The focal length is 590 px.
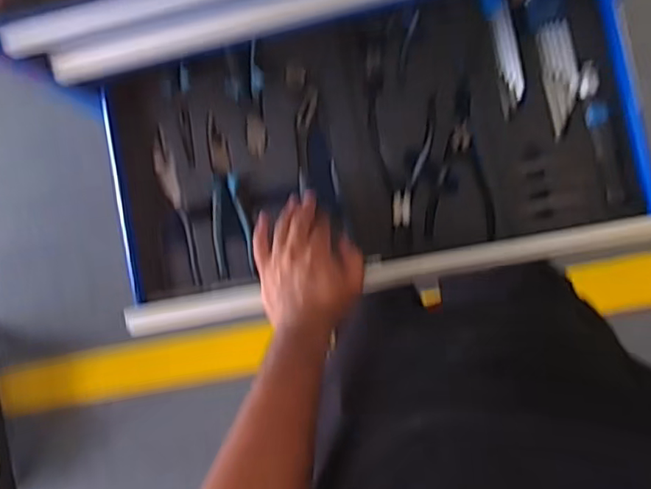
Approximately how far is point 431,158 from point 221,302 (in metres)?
0.378

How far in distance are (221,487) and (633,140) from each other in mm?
539

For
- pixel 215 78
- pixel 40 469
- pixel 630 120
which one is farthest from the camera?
pixel 40 469

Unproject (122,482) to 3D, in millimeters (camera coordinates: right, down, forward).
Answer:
(-552, 646, 1596)

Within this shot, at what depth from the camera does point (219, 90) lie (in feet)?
2.300

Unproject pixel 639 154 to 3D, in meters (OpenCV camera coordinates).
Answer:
(0.335, -0.096, 0.625)

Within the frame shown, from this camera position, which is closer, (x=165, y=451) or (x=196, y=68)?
(x=196, y=68)

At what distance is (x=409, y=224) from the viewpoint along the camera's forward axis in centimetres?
67.1

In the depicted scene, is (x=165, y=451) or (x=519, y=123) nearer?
(x=519, y=123)

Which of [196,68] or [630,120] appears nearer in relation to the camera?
[630,120]

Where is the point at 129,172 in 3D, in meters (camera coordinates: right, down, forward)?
(-0.240, -0.088, 0.716)

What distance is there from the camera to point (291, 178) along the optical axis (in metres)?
0.681

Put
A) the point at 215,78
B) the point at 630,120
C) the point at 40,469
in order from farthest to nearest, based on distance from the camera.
the point at 40,469 > the point at 215,78 > the point at 630,120

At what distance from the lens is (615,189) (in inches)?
25.03

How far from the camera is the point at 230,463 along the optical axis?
1.549 feet

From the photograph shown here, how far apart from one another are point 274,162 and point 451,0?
0.275 meters

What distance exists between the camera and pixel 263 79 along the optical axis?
0.694 m

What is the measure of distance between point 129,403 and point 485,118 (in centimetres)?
128.7

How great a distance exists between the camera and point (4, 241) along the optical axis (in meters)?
1.567

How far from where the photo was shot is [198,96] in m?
0.706

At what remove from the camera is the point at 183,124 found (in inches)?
27.87

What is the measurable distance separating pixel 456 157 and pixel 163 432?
1.273 metres

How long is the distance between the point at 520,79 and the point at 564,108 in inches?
2.41
